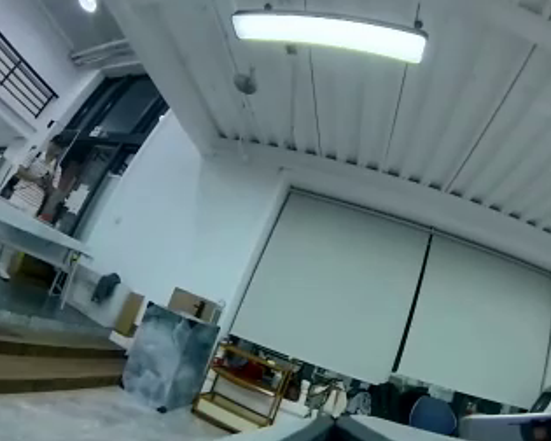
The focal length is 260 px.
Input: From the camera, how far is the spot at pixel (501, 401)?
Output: 168 cm.
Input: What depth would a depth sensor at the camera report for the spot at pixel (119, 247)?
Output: 334 cm.
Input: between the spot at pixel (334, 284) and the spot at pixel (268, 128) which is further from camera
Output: The spot at pixel (268, 128).
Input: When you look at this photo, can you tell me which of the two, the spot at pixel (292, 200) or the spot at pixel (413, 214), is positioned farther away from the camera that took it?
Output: The spot at pixel (292, 200).
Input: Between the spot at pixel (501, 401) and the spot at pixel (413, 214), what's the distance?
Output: 234 cm.
